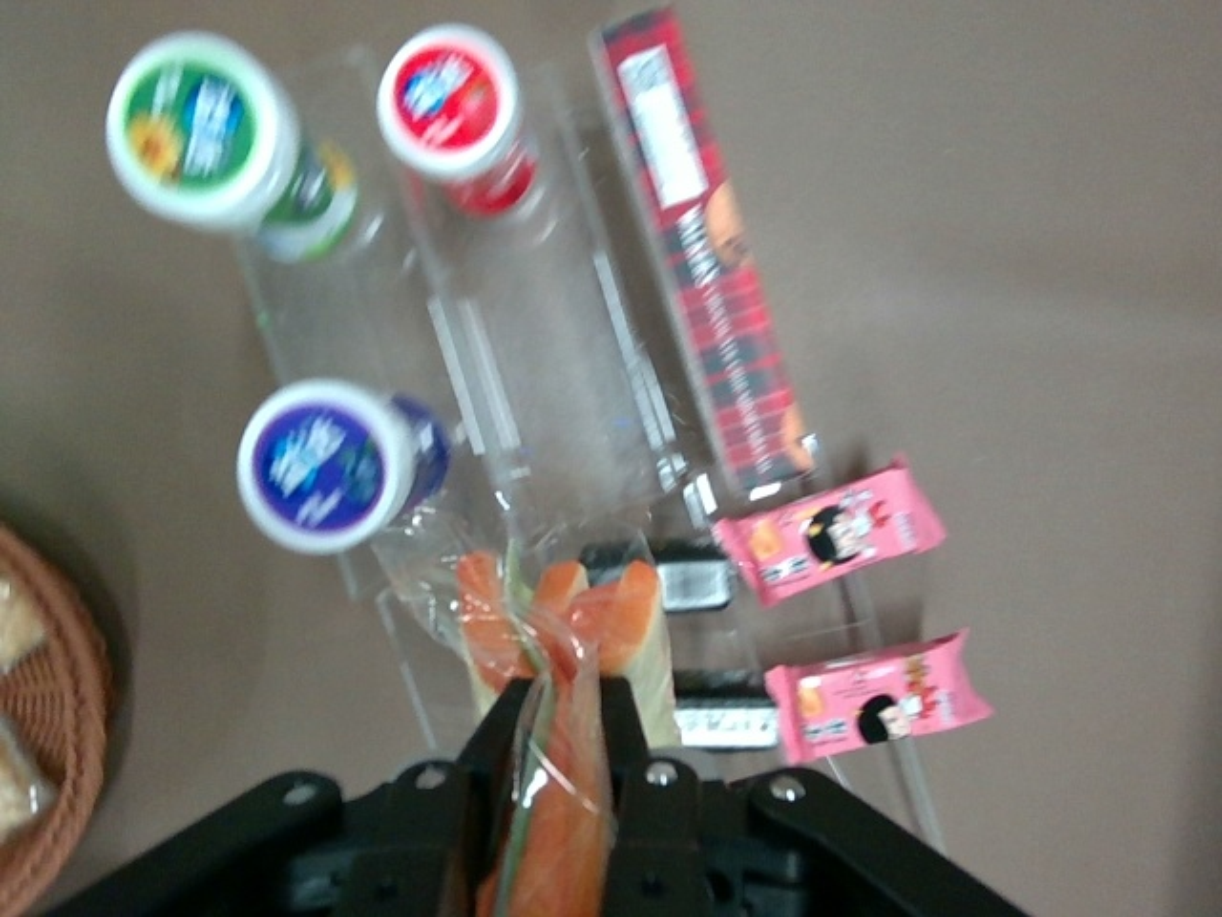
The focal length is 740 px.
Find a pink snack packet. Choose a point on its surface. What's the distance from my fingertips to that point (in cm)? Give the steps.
Where the fingertips would meet: pixel (573, 712), depth ≈ 15.5 cm
Pink snack packet: pixel (898, 692), depth ≈ 41.7 cm
Forward = object depth - fingertip depth = 41.7 - 15.5 = 26.2 cm
Right of the fingertips ≈ 16.9 cm
Down from the fingertips ≈ 7.9 cm
Distance = √(forward² + right² + down²) = √(26.2² + 16.9² + 7.9²) = 32.2 cm
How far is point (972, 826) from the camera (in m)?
0.495
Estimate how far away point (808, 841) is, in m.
0.093
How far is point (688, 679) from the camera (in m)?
0.361
